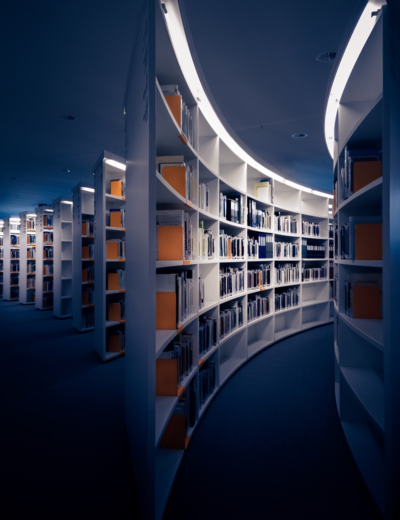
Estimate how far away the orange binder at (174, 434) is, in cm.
215.8
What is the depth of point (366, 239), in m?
2.135
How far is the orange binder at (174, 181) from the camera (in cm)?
228.7
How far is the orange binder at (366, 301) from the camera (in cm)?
224.0
